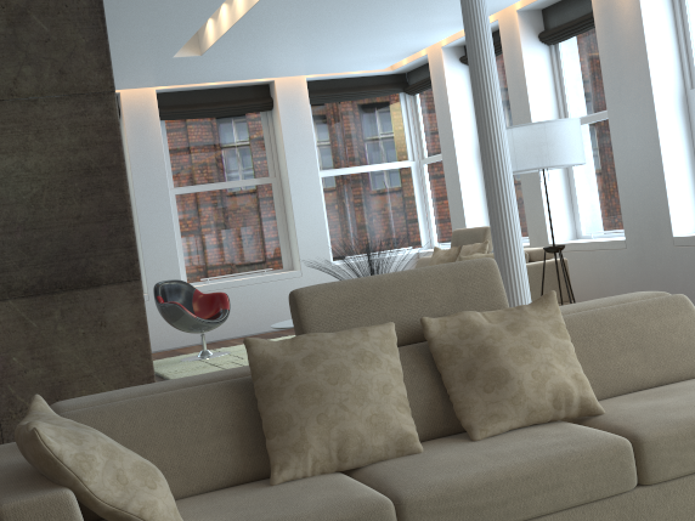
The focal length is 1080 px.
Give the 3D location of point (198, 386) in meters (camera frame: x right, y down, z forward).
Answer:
(-0.47, 0.40, 3.53)

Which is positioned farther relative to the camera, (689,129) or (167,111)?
(167,111)

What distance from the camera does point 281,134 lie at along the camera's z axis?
13152 millimetres

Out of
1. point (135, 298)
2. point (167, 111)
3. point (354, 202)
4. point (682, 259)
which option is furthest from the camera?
point (354, 202)

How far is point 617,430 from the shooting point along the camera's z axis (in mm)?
3381

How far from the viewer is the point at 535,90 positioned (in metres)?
10.4

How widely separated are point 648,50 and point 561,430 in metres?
5.80

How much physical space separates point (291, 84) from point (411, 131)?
1.80 metres

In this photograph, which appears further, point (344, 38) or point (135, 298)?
point (344, 38)

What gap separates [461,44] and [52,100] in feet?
23.5

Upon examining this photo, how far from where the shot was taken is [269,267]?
1339cm

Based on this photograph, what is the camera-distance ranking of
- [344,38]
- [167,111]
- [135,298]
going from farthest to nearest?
[167,111] > [344,38] > [135,298]

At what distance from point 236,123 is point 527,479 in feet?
34.8

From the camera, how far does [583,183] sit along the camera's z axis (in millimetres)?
10315

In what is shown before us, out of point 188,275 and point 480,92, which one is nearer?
point 480,92

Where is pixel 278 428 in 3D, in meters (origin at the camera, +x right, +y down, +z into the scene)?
(-0.21, 0.51, 3.35)

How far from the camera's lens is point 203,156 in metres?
13.2

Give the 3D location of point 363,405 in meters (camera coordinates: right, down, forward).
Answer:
(0.05, 0.45, 3.40)

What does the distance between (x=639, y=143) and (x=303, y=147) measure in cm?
535

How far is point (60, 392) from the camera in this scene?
18.7 feet

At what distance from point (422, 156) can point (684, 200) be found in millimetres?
5763

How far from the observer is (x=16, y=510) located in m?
2.69

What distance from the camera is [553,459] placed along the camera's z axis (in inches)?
125
